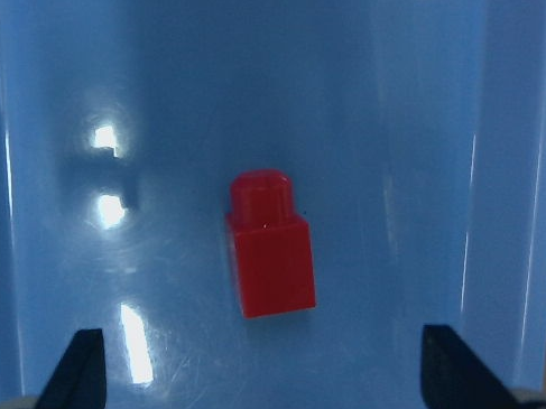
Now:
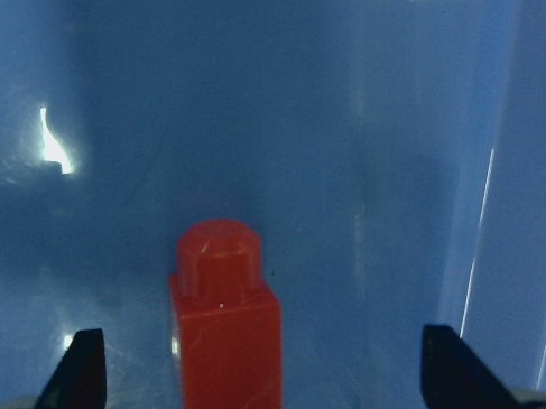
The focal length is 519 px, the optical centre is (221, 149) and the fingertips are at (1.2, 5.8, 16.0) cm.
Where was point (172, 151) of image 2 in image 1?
[221, 121]
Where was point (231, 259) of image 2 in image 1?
[268, 192]
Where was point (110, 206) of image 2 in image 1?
[177, 163]
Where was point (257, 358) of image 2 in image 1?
[294, 262]
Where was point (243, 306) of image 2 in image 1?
[280, 226]
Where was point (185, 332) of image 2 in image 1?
[238, 245]
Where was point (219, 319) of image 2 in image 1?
[262, 235]
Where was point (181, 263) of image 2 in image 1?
[232, 200]
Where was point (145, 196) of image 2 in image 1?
[203, 155]
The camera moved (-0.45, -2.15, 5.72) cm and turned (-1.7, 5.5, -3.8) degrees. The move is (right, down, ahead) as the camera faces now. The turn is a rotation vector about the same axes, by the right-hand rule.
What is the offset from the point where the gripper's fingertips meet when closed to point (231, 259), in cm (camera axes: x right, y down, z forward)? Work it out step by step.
Match in image 1: (268, 192)
Lens distortion: small
With the camera's turn undone = (268, 192) rotated by (1.7, -5.5, 3.8) degrees = (216, 178)
Parallax in y = 178 - 259 = -81 px
Pixels from centre = 178 - 149 = 29 px
Depth = (focal length * move down - pixels from centre * move ahead) / parallax = (519 * (-2.15) - 29 * 5.72) / (-81) = (-1115.85 - 165.88) / (-81) = -1281.73 / (-81) = 15.8 cm
Right of the camera = (x - centre x) * depth / focal length = (231 - 221) * 15.8 / 519 = 0.3 cm
Down from the camera = (y - centre y) * depth / focal length = (259 - 149) * 15.8 / 519 = 3.3 cm
Offset = (right, down, depth) - fingertips = (0.3, 3.3, 15.8) - (1.2, 5.8, 16.0) = (-0.9, -2.5, -0.2) cm
Between the fingers? no
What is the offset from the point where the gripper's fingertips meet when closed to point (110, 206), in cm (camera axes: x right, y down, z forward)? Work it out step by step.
Match in image 1: (177, 163)
Lens distortion: small
With the camera's turn undone = (177, 163) rotated by (1.7, -5.5, 3.8) degrees = (126, 143)
Parallax in y = 143 - 206 = -63 px
Pixels from centre = 143 - 149 = -6 px
Depth = (focal length * move down - pixels from centre * move ahead) / parallax = (519 * (-2.15) - (-6) * 5.72) / (-63) = (-1115.85 - (-34.32)) / (-63) = -1081.53 / (-63) = 17.2 cm
Right of the camera = (x - centre x) * depth / focal length = (110 - 221) * 17.2 / 519 = -3.7 cm
Down from the camera = (y - centre y) * depth / focal length = (206 - 149) * 17.2 / 519 = 1.9 cm
Offset = (right, down, depth) - fingertips = (-3.7, 1.9, 17.2) - (1.2, 5.8, 16.0) = (-4.9, -3.9, 1.2) cm
Between the fingers? no
